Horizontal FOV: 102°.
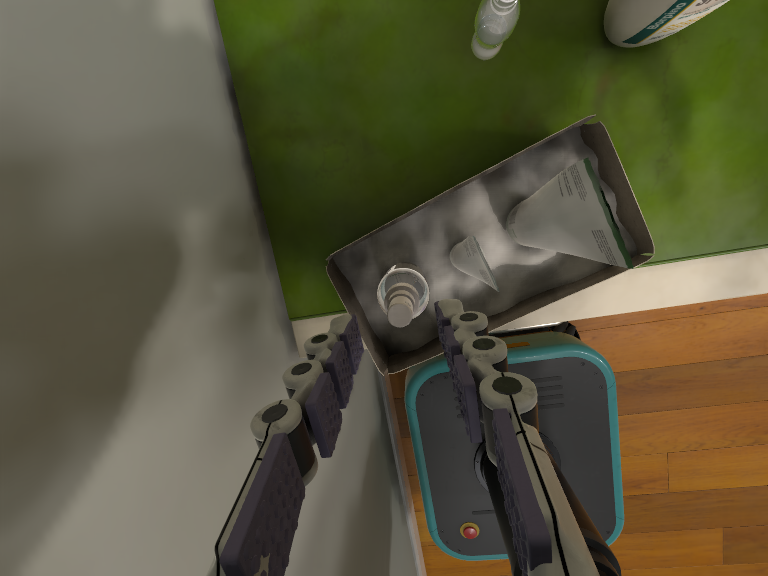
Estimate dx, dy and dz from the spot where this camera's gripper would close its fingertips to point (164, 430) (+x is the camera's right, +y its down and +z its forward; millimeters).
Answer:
(-133, 56, 33)

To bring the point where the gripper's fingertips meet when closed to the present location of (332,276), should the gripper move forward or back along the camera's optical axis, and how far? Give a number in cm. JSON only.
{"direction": "forward", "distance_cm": 11.2}

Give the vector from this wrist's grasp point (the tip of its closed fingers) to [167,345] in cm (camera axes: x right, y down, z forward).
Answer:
(-13.9, 0.9, 4.4)

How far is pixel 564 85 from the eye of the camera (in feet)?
0.90

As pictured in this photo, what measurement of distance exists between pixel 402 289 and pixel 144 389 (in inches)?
6.23

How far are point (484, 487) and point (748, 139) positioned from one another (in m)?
0.78

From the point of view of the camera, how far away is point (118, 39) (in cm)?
19.2

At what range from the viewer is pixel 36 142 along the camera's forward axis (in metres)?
0.14

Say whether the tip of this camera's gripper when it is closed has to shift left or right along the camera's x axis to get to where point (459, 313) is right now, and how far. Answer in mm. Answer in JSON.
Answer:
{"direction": "right", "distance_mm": 27}

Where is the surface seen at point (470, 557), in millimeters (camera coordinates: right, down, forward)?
(221, 688, 797)

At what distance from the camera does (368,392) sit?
720 mm

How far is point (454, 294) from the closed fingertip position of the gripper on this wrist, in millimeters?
154

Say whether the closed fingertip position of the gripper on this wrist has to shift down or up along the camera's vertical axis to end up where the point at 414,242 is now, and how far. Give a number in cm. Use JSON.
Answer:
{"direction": "up", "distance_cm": 6.8}

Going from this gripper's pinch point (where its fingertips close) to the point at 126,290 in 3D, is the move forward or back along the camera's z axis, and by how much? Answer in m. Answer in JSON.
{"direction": "forward", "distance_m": 0.024}

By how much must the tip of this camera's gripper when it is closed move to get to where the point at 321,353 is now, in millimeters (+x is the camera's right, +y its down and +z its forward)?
(-32, 1, -17)

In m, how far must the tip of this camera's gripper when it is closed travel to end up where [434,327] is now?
0.16

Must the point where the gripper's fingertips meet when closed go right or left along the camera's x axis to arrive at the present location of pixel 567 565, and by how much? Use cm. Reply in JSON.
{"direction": "right", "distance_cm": 2.4}

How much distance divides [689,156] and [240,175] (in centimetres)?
41.4

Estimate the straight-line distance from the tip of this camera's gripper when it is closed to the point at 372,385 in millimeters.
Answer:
667

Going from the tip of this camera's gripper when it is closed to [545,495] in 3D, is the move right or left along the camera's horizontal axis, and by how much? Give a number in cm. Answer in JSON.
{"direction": "right", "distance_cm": 2.3}
